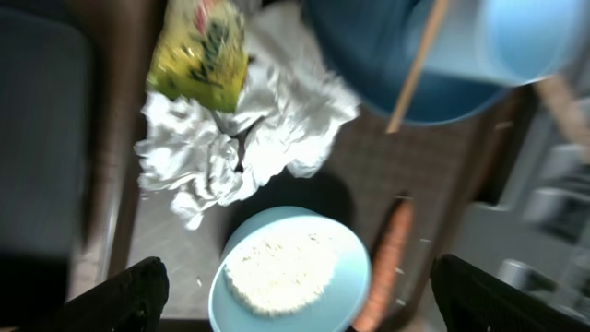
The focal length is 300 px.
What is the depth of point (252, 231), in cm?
21.5
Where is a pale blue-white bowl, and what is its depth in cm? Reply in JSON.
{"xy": [326, 316], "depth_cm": 27.7}
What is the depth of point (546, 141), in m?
0.259
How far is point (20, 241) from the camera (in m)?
0.195
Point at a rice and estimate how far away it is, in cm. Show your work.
Position in the image: (279, 268)
Endpoints: (239, 299), (330, 238)
Size in the image = sqrt((330 - 239)^2 + (299 - 238)^2) = 110 px
True size ≈ 9.5 cm
Depth = focal length * true size / size in the image = 300 * 9.5 / 110 = 25.9 cm
